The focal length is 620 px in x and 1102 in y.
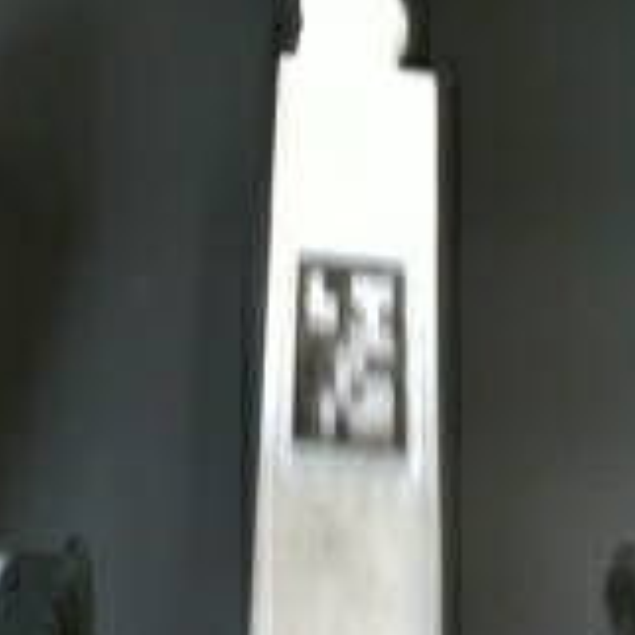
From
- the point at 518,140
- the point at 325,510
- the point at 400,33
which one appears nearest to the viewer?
the point at 325,510

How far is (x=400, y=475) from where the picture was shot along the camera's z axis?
10.6 cm

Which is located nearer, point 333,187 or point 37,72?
point 333,187

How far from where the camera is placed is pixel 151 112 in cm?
15.0

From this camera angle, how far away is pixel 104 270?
0.141 metres

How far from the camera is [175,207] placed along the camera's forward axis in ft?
0.478

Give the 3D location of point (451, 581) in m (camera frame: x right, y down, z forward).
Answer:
(0.028, 0.031, 0.133)

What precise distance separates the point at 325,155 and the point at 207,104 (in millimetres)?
47

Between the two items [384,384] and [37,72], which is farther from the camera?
[37,72]

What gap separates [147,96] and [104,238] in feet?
0.075

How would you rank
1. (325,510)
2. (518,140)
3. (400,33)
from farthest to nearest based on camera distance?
(518,140) > (400,33) > (325,510)

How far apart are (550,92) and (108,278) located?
0.366 ft

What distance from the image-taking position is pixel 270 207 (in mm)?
147

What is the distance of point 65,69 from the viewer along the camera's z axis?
150 millimetres

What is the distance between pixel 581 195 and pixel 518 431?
39mm

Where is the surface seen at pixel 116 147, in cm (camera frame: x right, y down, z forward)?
(-4.8, -2.3, 14.7)

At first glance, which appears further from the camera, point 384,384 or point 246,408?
point 246,408

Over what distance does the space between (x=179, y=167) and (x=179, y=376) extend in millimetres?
29

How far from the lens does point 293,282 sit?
0.111 meters

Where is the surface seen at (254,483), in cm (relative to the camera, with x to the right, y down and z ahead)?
(-1.4, 2.0, 13.4)

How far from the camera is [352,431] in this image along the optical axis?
10.7cm

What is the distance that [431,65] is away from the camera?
158 mm

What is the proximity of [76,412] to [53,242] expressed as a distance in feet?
0.078
